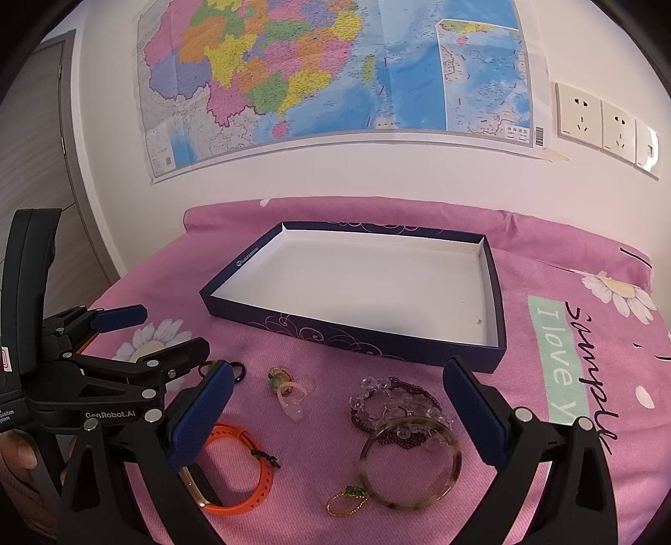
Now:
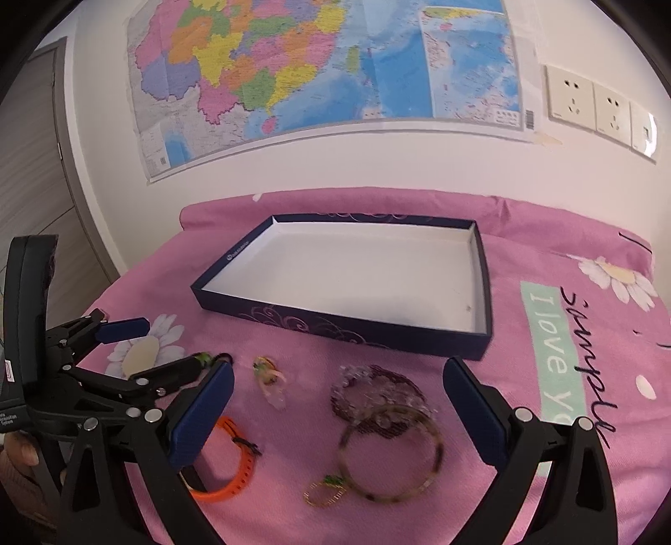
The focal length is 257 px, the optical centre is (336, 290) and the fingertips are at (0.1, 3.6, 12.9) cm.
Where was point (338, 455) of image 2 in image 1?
[358, 466]
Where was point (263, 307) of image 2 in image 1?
[277, 317]
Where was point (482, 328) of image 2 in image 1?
[494, 341]
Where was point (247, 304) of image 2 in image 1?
[260, 312]
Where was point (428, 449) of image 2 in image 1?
[446, 458]
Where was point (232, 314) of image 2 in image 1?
[243, 322]
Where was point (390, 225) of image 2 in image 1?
[401, 236]
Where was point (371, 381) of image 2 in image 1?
[390, 393]
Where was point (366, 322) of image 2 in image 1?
[381, 334]
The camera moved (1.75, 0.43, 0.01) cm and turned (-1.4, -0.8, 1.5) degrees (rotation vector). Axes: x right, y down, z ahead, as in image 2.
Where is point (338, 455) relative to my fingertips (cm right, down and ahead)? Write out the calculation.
Match in image 1: (358, 466)
Lens distortion: too large to triangulate
Estimated depth ≈ 13.5 cm
Right of the camera ≈ 0.1 cm
Down from the camera ≈ 10.2 cm
From the fingertips = (right, down, depth) - fingertips = (0.1, 10.2, 13.5) - (0.1, 3.6, 12.9) = (0.0, 6.6, 0.6) cm
Would closing now pinch that exact spot? no
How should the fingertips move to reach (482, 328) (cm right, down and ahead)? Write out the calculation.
Match in image 1: (494, 341)
Lens distortion: too large to triangulate
Estimated depth ≈ 17.8 cm
Right of the camera ≈ 11.5 cm
Down from the camera ≈ 3.0 cm
From the fingertips = (right, down, depth) - fingertips = (11.5, 3.0, 17.8) - (0.1, 3.6, 12.9) = (11.4, -0.6, 4.9) cm
Would closing now pinch that exact spot? no
